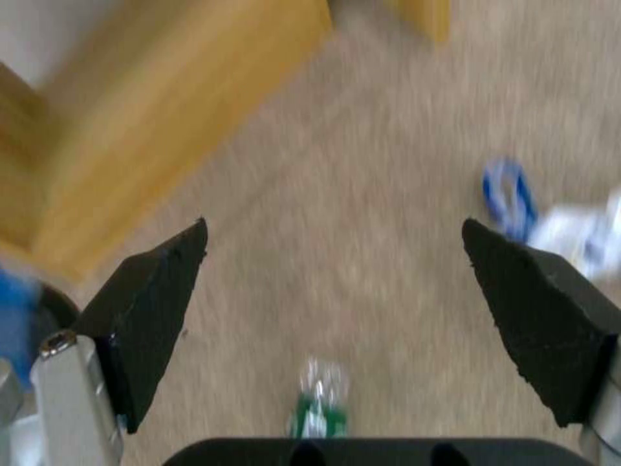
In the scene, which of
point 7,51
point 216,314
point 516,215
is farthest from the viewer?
point 7,51

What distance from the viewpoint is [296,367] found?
0.359 m

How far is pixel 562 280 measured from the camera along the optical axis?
8.3 centimetres

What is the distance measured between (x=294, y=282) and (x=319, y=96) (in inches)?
8.53

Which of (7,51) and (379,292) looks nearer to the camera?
(379,292)

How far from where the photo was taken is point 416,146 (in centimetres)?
39.3

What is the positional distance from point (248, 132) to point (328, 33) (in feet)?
0.574

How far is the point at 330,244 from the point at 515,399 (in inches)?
8.66

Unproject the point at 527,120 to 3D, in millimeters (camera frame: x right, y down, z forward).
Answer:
(242, -90, 354)

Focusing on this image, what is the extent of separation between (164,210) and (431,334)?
0.424 m

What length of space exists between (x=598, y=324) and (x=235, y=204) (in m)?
0.434

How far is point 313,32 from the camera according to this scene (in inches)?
19.85

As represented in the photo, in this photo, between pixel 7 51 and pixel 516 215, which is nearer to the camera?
pixel 516 215

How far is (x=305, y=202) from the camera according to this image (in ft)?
1.387

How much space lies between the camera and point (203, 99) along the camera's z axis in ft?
1.571

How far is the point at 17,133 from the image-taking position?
566mm

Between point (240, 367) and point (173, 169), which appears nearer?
point (240, 367)

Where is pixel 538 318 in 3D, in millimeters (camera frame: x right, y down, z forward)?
(63, 19, 88)

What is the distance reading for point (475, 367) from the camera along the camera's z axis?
299 mm

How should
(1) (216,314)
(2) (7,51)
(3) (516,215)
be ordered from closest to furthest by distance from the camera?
(3) (516,215) < (1) (216,314) < (2) (7,51)

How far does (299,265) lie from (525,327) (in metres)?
0.315

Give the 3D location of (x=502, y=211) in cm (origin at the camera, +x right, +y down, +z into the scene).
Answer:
(19.1, -1.2, 31.7)

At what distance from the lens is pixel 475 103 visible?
383 mm
